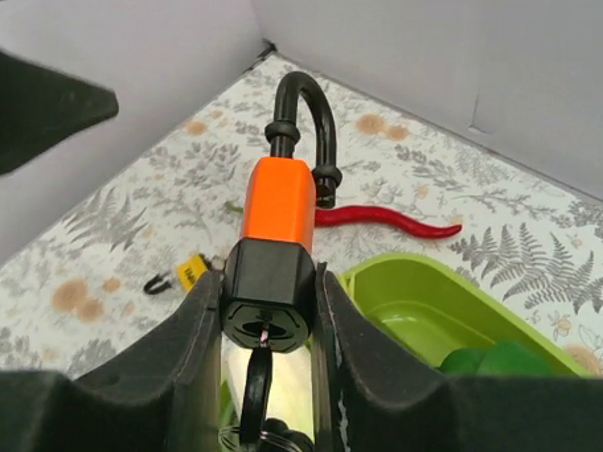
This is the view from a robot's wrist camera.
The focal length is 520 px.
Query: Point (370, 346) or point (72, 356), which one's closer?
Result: point (370, 346)
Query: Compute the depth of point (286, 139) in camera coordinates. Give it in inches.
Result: about 5.8 inches
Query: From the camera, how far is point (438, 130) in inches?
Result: about 27.2 inches
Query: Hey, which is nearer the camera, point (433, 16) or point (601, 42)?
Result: point (601, 42)
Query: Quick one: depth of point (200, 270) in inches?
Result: about 22.9 inches
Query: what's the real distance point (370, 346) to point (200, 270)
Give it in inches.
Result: about 20.0 inches
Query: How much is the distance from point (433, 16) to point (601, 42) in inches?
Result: about 7.2 inches
